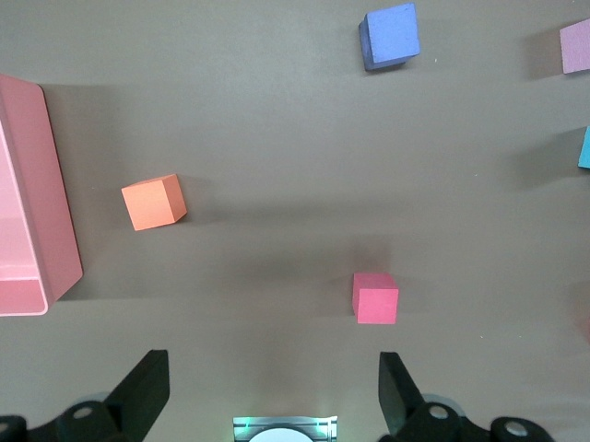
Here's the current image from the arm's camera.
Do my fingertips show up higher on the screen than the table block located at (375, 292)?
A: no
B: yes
A: no
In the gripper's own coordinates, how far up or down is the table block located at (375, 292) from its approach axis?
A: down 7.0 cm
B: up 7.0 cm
A: down 7.0 cm
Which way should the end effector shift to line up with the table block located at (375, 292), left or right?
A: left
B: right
B: right
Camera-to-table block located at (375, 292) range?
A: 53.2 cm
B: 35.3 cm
A: 53.2 cm
